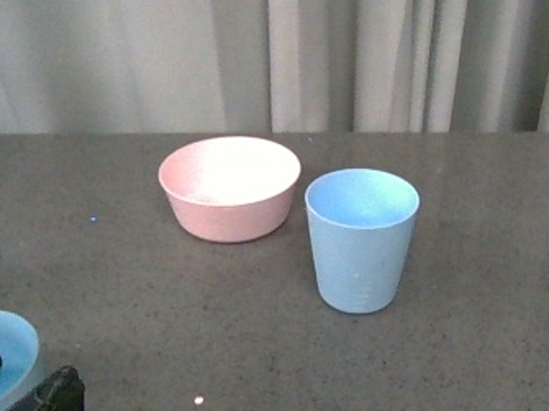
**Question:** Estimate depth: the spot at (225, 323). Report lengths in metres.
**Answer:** 0.459 m

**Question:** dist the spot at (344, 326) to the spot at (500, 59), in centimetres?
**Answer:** 38.9 cm

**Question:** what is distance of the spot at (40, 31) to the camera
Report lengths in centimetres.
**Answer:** 70.4 cm

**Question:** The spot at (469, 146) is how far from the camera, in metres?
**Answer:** 0.699 m

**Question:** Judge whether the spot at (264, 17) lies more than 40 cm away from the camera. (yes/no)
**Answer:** Yes

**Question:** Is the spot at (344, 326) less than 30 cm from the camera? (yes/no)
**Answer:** No

